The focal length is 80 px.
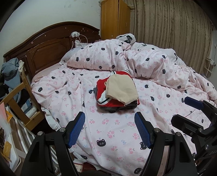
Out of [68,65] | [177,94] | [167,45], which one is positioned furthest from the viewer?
[167,45]

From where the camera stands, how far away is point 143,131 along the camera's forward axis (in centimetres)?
8.0

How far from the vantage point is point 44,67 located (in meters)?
0.799

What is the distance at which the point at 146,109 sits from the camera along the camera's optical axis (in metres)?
0.367

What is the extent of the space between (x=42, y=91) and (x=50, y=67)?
0.659 m

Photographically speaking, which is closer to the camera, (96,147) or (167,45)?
(96,147)

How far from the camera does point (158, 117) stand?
0.313m

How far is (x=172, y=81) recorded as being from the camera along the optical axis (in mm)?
439

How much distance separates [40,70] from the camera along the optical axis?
75.3 centimetres

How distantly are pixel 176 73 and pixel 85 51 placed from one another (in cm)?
74.0

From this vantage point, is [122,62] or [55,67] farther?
[55,67]

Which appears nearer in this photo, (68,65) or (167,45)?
(68,65)

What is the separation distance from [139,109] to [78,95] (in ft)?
0.986

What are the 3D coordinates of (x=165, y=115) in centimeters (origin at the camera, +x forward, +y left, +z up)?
(32.5, -27.9, -11.7)

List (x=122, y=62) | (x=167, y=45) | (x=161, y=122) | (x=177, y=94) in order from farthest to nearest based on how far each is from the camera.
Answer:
(x=167, y=45), (x=122, y=62), (x=177, y=94), (x=161, y=122)

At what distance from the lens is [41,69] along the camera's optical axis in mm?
767

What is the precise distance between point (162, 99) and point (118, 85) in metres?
0.291

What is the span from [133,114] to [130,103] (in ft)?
0.211

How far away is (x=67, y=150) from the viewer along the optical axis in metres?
0.050

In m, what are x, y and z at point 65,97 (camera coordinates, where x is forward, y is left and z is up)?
(0.371, 0.214, -0.032)

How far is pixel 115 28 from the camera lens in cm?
129.3

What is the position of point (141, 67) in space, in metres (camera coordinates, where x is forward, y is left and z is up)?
(0.507, -0.218, 0.158)

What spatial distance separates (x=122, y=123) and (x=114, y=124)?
3.2 cm
